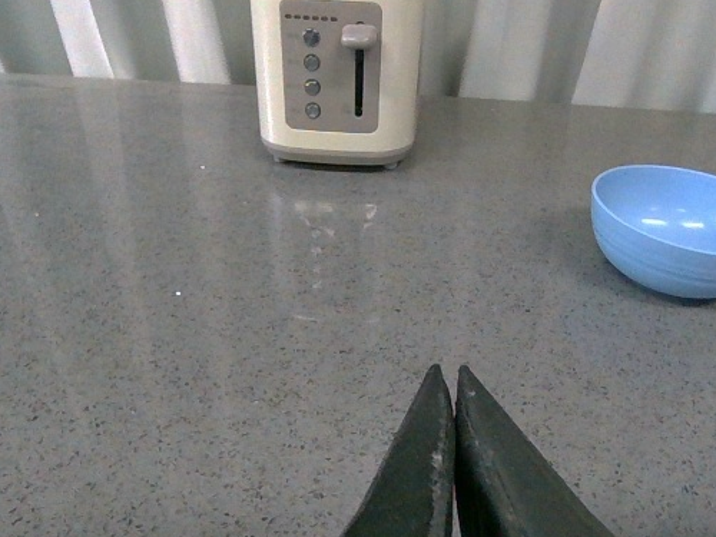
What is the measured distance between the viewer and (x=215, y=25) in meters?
0.764

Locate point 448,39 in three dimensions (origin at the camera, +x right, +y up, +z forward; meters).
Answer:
(0.123, 0.308, 0.760)

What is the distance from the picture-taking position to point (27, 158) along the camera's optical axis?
581mm

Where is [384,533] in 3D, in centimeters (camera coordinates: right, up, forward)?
(0.3, -2.9, 6.3)

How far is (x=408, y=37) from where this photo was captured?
47.8 centimetres

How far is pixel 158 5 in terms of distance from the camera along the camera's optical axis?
0.768 metres

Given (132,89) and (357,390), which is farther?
(132,89)

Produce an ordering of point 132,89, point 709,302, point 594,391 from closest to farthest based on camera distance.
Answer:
point 594,391
point 709,302
point 132,89

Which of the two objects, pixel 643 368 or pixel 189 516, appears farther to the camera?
pixel 643 368

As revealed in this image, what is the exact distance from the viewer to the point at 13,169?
556 millimetres

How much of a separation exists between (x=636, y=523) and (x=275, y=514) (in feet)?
0.517

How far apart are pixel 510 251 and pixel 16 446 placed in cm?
33.5

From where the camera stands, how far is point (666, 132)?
68.5 cm

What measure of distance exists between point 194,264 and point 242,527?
216 millimetres

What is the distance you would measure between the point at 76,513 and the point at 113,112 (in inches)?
22.38

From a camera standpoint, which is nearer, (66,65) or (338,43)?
(338,43)

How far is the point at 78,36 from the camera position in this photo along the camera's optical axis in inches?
30.86

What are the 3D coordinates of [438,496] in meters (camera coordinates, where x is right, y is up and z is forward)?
(0.010, -0.027, 0.069)

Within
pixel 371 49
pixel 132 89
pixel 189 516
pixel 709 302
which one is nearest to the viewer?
pixel 189 516

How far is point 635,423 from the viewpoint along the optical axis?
0.952ft

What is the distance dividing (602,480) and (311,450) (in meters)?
0.138

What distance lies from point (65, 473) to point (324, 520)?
0.121 meters

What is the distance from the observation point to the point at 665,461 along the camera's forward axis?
27.0 centimetres
